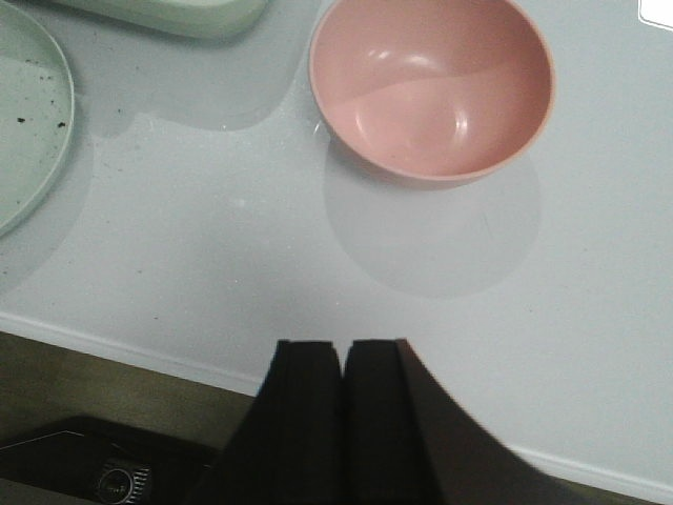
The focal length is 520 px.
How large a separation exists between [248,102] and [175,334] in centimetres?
15.5

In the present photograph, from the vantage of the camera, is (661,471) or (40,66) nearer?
(661,471)

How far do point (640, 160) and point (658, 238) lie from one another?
5.3 centimetres

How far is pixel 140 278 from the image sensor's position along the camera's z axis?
0.30m

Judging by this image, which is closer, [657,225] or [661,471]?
[661,471]

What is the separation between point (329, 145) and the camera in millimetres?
335

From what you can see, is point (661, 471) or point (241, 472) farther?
point (661, 471)

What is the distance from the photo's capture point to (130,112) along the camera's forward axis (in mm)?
334

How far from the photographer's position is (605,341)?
12.00 inches

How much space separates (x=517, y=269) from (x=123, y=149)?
0.25 m

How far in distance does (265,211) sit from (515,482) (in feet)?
0.87

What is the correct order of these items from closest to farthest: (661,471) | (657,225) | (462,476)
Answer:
(462,476) < (661,471) < (657,225)

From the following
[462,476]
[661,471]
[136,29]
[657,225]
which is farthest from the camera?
[136,29]

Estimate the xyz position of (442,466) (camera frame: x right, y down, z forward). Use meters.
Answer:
(0.015, 0.030, 0.070)

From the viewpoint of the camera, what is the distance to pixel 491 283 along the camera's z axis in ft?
1.02

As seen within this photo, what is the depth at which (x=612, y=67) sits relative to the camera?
0.36 meters

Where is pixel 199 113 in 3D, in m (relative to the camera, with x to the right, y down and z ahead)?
(-0.087, -0.082, 0.337)

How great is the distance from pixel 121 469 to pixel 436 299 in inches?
31.70

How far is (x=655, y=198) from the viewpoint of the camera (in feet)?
1.10

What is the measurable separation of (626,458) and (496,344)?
0.294 feet

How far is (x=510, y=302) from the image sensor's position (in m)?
0.31

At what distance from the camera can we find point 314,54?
0.932 ft

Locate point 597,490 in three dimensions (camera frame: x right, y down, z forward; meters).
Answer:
(0.142, 0.134, 0.280)
